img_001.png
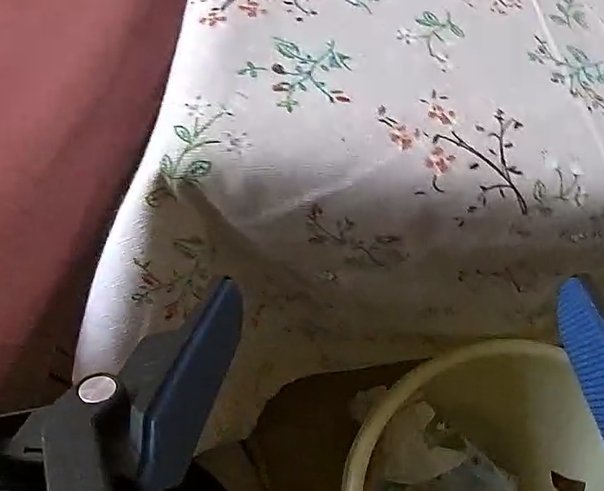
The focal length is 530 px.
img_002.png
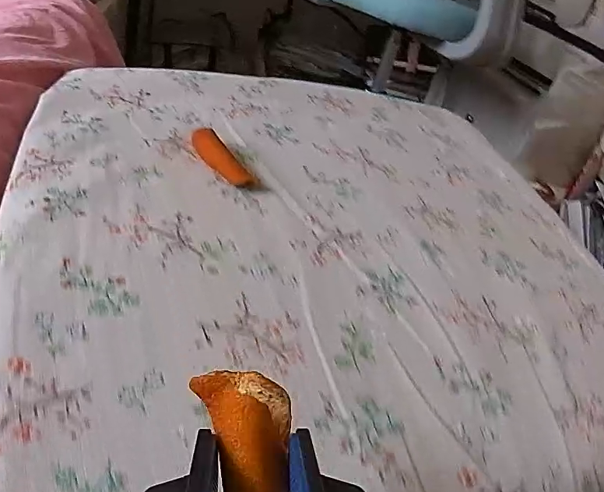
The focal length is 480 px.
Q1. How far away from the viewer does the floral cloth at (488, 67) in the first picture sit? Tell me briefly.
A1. Roughly 208 mm from the viewpoint.

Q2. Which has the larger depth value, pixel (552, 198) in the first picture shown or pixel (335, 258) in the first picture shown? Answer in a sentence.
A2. My answer is pixel (335, 258) in the first picture shown.

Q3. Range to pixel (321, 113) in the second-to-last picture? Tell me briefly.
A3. About 185 mm.

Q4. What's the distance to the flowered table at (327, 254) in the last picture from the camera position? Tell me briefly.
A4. Looks like 309 mm.

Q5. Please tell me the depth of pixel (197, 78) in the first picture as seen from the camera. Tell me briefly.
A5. Maybe 189 mm.

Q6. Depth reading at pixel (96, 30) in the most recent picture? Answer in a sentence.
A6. It's roughly 570 mm from the lens.

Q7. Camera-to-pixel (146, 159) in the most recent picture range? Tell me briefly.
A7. 346 mm from the camera.

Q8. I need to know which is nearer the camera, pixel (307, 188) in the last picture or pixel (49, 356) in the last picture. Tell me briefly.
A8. Pixel (49, 356) in the last picture, I think.

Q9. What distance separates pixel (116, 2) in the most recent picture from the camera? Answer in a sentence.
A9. I'd say 913 mm.

